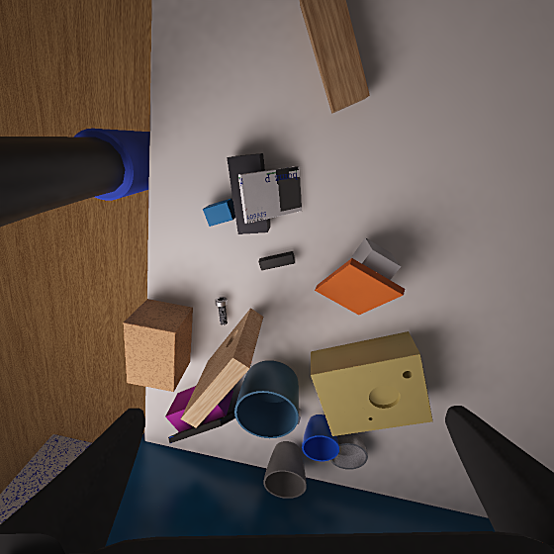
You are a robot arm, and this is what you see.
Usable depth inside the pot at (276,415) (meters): 0.070m
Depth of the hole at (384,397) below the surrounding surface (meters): 0.007m
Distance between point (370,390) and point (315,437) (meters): 0.182m
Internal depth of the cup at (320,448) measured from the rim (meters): 0.052m
